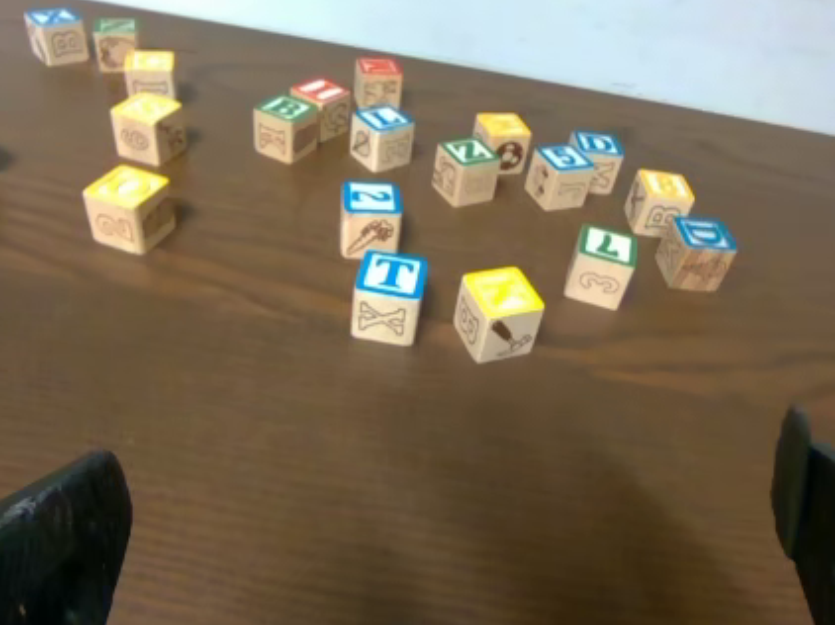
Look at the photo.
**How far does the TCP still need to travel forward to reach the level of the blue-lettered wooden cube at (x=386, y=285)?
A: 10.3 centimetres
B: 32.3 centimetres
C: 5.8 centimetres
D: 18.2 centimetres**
D

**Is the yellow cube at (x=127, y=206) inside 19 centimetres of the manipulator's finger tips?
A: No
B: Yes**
A

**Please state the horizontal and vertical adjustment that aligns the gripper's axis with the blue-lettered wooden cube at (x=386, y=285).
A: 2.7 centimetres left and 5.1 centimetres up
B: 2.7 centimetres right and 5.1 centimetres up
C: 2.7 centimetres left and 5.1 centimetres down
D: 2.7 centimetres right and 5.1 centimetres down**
C

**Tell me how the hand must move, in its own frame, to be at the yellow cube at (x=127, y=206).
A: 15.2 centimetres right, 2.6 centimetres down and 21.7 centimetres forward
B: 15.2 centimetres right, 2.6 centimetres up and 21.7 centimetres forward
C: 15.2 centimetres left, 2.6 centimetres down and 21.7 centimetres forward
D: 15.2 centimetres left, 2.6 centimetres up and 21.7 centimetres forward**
C

